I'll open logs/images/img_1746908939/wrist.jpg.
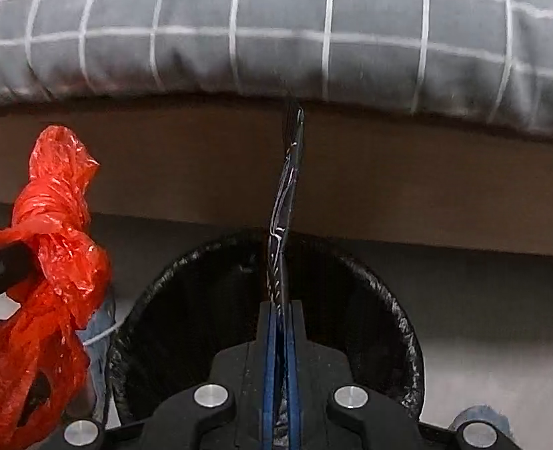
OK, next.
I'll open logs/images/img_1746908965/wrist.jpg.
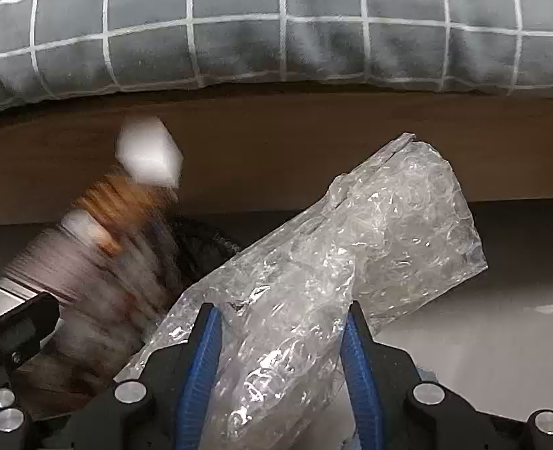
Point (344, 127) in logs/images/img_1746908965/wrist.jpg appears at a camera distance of 292 mm.
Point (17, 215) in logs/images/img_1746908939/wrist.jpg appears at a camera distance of 178 mm.
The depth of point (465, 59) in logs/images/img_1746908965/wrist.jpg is 209 mm.
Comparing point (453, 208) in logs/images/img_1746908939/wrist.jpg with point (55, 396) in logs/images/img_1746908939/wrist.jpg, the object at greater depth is point (453, 208) in logs/images/img_1746908939/wrist.jpg.
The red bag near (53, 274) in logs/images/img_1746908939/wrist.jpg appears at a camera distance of 158 mm.
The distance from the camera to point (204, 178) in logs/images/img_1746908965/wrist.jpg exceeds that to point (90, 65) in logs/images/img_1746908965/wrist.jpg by 145 mm.
